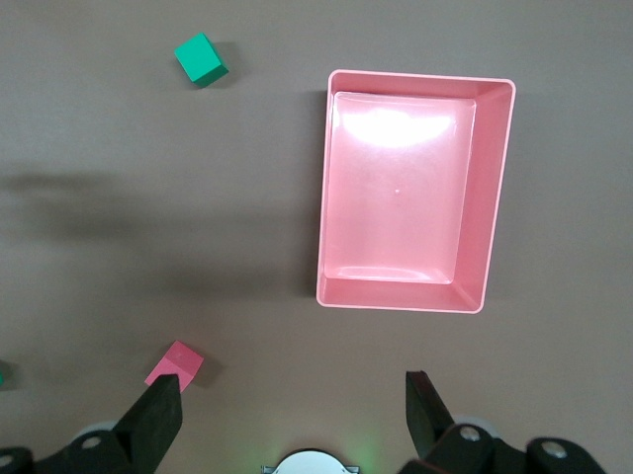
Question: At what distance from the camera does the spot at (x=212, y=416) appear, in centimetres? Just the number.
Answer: 70.1

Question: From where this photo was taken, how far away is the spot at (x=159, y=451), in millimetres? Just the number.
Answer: 128

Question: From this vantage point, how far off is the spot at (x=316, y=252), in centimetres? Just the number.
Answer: 63.6

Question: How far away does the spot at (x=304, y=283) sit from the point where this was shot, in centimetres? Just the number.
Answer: 64.8

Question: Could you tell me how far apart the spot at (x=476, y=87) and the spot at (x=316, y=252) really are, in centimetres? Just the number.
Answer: 33.8

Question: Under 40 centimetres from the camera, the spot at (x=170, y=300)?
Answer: no

